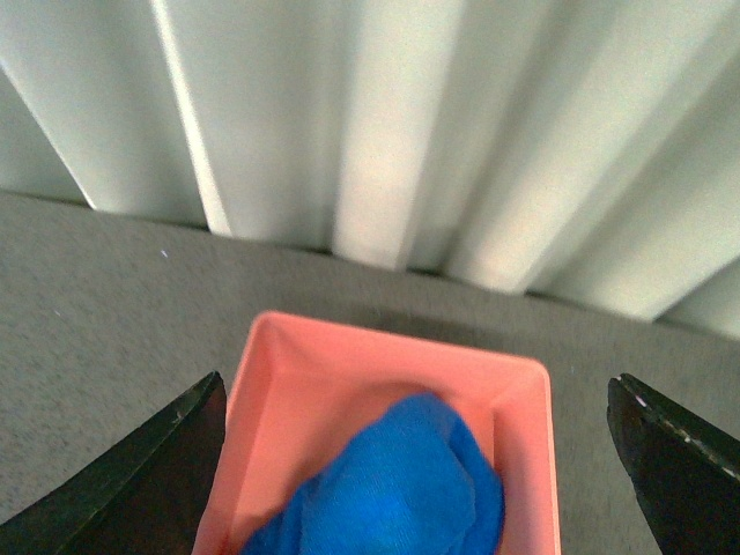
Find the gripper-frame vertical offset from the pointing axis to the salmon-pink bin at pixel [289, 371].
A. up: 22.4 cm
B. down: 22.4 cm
B
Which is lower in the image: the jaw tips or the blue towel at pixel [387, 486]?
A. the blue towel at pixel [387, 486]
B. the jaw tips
A
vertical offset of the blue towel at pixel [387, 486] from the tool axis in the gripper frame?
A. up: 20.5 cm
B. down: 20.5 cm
B
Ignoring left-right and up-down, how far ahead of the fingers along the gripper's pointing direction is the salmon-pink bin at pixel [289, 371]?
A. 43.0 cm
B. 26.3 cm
B
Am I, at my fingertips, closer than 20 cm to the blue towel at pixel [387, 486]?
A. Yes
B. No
B
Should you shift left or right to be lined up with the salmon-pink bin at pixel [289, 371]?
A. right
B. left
B
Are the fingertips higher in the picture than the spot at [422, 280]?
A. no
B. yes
A
